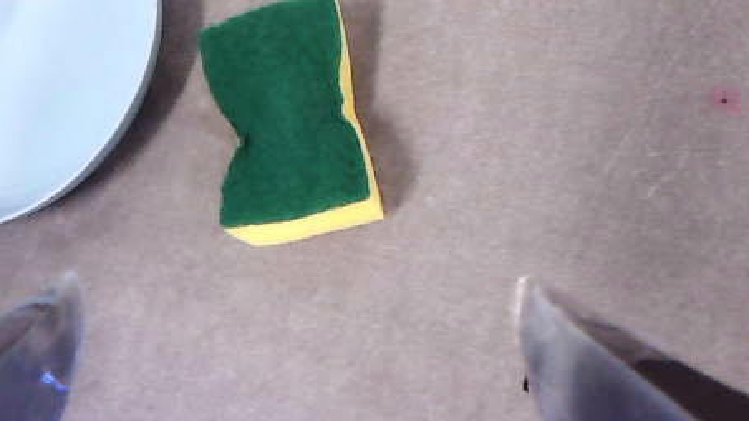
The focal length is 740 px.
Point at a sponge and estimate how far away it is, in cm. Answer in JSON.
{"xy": [299, 181], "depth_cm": 30.9}
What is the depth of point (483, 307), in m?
0.303
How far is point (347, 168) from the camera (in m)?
0.306
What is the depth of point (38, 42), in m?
0.418
